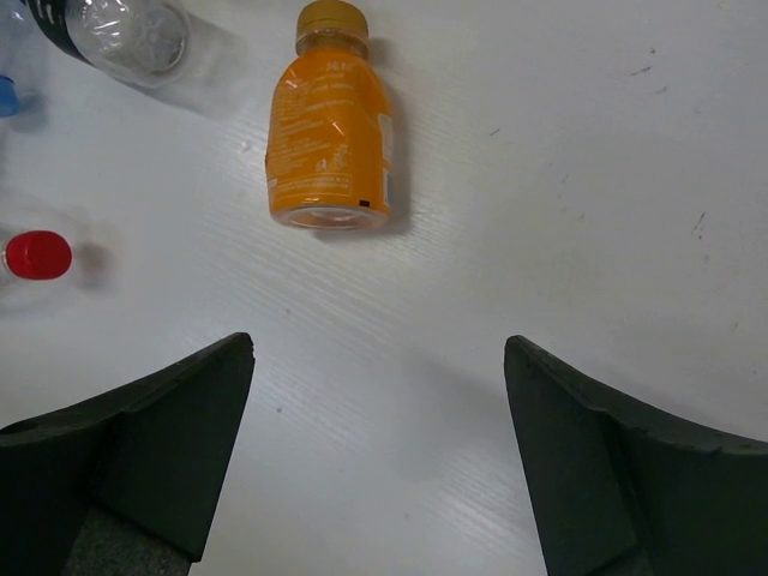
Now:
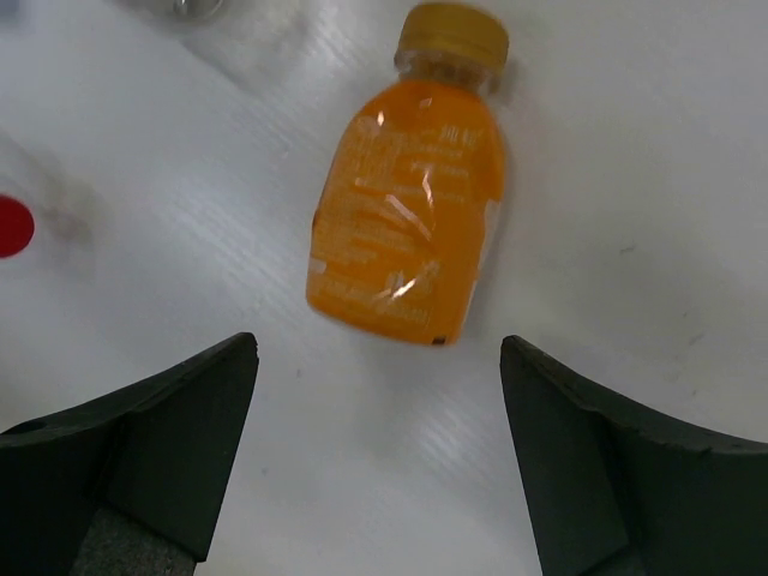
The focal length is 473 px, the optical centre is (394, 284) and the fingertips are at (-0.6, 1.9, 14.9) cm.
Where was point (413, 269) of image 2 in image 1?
[330, 154]
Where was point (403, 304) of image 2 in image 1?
[329, 177]
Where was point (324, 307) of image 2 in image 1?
[281, 205]
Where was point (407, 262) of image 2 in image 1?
[326, 152]
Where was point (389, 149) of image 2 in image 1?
[301, 94]
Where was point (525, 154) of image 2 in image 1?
[404, 93]
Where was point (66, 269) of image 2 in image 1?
[96, 293]
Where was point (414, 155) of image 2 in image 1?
[314, 85]
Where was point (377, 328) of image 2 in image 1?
[317, 200]
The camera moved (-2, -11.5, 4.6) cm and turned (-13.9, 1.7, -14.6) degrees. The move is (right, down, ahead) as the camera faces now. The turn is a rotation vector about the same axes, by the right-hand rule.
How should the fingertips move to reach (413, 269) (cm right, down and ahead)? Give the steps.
In image 1: (330, 154)
Lens distortion: small
Corrected for the turn = (330, 154) rotated by (13.9, -1.7, 14.6) degrees = (363, 3)
Parallax in y = 3 - 269 = -266 px
Pixels from centre = 3 - 284 = -281 px
Depth = (focal length × move down - pixels from centre × move ahead) / parallax = (473 × (-11.5) - (-281) × 4.6) / (-266) = (-5439.5 - (-1292.6)) / (-266) = -4146.9 / (-266) = 15.6 cm
Right of the camera = (x - centre x) × depth / focal length = (413 - 394) × 15.6 / 473 = 0.6 cm
Down from the camera = (y - centre y) × depth / focal length = (269 - 284) × 15.6 / 473 = -0.5 cm
Offset = (right, down, depth) - fingertips = (0.6, -0.5, 15.6) - (-0.6, 1.9, 14.9) = (1.2, -2.4, 0.7) cm
Would closing now pinch that exact spot? no
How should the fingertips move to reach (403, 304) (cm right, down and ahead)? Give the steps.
In image 1: (329, 177)
Lens distortion: small
Corrected for the turn = (329, 177) rotated by (13.9, -1.7, 14.6) degrees = (355, 30)
Parallax in y = 30 - 304 = -274 px
Pixels from centre = 30 - 284 = -254 px
Depth = (focal length × move down - pixels from centre × move ahead) / parallax = (473 × (-11.5) - (-254) × 4.6) / (-274) = (-5439.5 - (-1168.4)) / (-274) = -4271.1 / (-274) = 15.6 cm
Right of the camera = (x - centre x) × depth / focal length = (403 - 394) × 15.6 / 473 = 0.3 cm
Down from the camera = (y - centre y) × depth / focal length = (304 - 284) × 15.6 / 473 = 0.7 cm
Offset = (right, down, depth) - fingertips = (0.3, 0.7, 15.6) - (-0.6, 1.9, 14.9) = (0.9, -1.2, 0.7) cm
Would closing now pinch that exact spot? maybe
